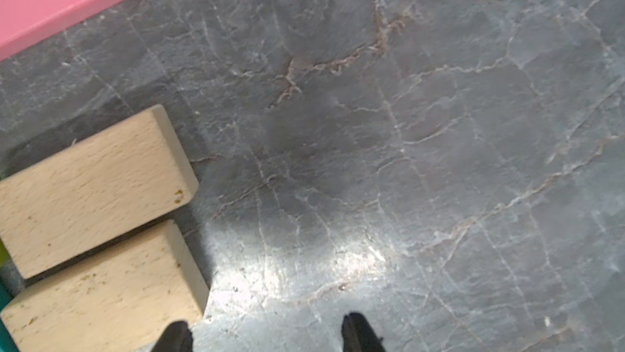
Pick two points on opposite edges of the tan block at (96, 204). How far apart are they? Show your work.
Physical size ≈ 2.9 cm
Edge pixels: (69, 147), (112, 238)
Apparent size = √((112 - 69)² + (238 - 147)²) = 101 px
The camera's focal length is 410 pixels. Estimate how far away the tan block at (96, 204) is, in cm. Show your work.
Depth = focal length × physical size / apparent size = 410 × 2.9 / 101 = 11.8 cm
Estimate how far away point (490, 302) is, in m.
0.14
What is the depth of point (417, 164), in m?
0.13
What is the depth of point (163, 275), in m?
0.13
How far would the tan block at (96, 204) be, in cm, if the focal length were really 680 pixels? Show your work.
Depth = focal length × physical size / apparent size = 680 × 2.9 / 101 = 19.5 cm
